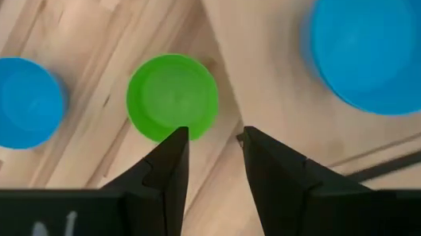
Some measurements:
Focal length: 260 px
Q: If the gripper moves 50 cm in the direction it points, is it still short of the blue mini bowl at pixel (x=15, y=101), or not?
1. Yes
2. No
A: 2
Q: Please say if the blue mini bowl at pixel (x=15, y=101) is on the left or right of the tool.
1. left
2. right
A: 1
